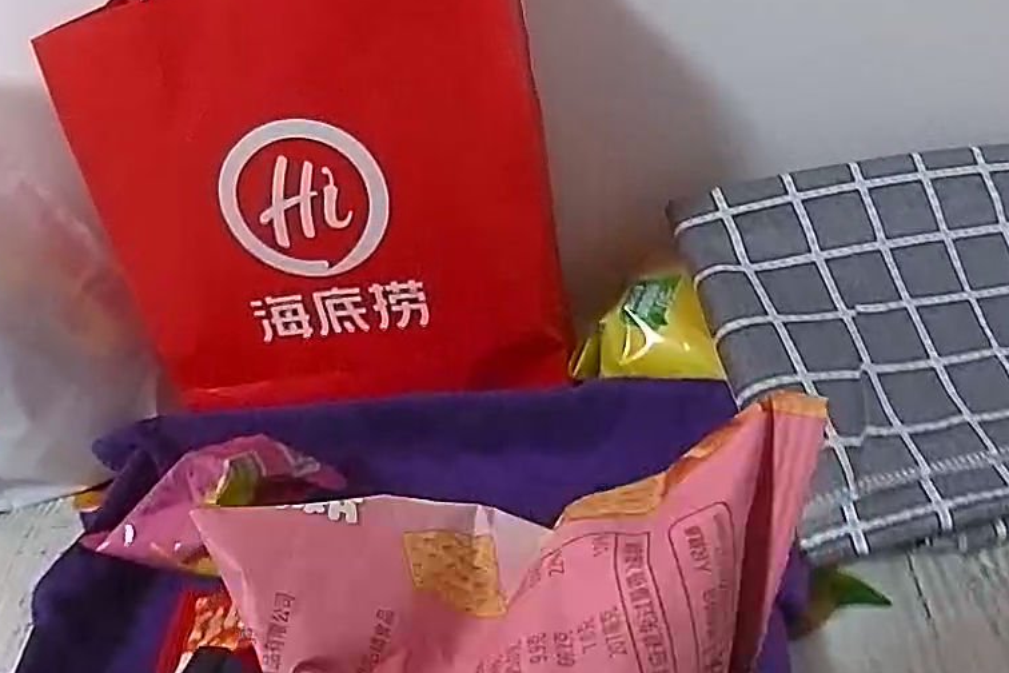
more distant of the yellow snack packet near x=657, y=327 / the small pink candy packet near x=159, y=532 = the yellow snack packet
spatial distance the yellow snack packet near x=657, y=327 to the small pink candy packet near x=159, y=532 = 27.4 centimetres
